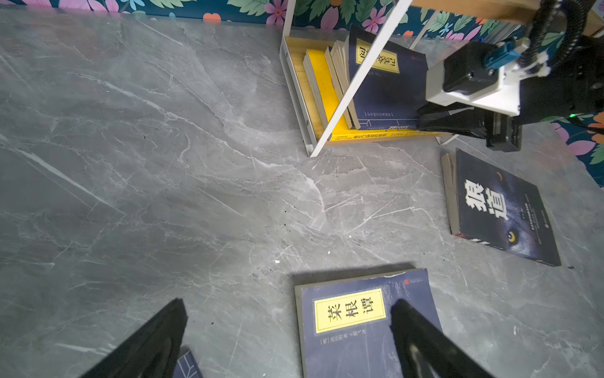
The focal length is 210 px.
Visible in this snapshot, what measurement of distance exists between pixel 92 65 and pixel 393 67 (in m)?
0.423

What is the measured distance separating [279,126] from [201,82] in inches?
5.30

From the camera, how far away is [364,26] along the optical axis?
49.1cm

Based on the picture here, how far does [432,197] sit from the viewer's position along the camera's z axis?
0.357 metres

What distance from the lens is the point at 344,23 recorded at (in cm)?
47.4

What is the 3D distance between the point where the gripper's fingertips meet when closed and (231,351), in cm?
16.6

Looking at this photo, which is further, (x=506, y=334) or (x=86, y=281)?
(x=506, y=334)

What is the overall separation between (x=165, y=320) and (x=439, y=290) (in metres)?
0.346

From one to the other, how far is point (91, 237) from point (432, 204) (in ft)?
1.509

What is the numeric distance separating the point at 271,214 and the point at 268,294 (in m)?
0.089

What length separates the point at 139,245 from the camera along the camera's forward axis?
225mm

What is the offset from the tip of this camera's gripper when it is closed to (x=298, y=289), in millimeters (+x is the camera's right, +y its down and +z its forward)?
(7, 55, 145)

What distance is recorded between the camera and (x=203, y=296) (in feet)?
0.730

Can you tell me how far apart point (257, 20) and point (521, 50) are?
0.401 meters

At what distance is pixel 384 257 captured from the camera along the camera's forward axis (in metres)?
0.292

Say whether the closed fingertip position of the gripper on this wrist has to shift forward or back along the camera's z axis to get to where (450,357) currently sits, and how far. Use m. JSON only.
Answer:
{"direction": "back", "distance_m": 0.034}

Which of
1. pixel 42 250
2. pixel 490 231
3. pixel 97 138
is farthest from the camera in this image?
pixel 490 231

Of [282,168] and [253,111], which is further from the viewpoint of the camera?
[253,111]

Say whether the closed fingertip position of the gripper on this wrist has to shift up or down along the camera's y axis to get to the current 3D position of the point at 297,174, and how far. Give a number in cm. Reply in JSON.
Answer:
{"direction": "up", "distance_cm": 7.2}

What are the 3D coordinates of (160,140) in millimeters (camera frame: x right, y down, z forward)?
(-170, -61, 274)

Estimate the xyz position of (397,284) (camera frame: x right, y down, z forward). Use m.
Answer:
(0.133, 0.111, 0.266)

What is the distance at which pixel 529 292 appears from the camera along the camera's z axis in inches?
13.26

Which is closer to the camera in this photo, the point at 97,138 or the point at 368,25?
the point at 97,138

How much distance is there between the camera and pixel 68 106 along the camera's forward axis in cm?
26.0

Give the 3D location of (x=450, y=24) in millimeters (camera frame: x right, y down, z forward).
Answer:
(433, -423, 573)

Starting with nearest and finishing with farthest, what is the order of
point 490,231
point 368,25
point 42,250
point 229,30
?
point 42,250 < point 490,231 < point 229,30 < point 368,25

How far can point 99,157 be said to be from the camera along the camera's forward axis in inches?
9.73
